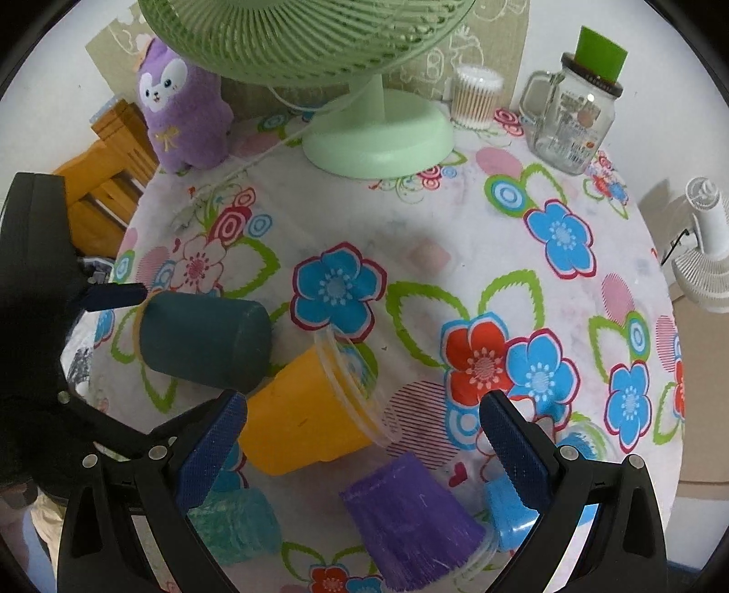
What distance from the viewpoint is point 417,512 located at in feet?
0.37

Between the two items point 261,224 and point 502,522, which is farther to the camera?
point 261,224

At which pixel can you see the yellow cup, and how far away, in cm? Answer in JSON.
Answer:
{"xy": [304, 419], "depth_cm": 12.9}

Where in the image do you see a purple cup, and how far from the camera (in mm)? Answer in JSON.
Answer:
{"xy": [411, 515], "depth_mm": 112}

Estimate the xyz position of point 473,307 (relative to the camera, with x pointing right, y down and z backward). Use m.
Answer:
(0.084, -0.003, -0.202)

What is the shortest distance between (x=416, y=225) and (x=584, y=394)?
0.669 feet

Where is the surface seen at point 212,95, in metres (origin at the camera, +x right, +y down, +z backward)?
(-0.179, -0.257, -0.222)

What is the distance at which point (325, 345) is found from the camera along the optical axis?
0.14 meters

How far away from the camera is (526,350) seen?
186 millimetres

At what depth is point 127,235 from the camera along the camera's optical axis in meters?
0.28

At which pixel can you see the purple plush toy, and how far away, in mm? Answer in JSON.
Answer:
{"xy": [182, 114], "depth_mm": 215}

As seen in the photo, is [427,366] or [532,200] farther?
[532,200]

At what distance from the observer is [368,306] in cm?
21.0

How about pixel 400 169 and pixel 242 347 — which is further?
pixel 400 169

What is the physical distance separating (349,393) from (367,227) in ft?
0.50

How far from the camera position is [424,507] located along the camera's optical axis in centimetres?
11.5

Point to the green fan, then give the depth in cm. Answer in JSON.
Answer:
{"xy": [378, 136], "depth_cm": 24.6}

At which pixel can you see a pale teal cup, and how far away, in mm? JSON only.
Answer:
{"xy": [237, 524], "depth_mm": 119}

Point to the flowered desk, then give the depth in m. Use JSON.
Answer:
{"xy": [424, 219], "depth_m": 0.231}

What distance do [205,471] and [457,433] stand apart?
15.9 cm

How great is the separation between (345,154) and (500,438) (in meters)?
0.27

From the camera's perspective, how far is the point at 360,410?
12.6 centimetres

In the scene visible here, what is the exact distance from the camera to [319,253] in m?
0.23
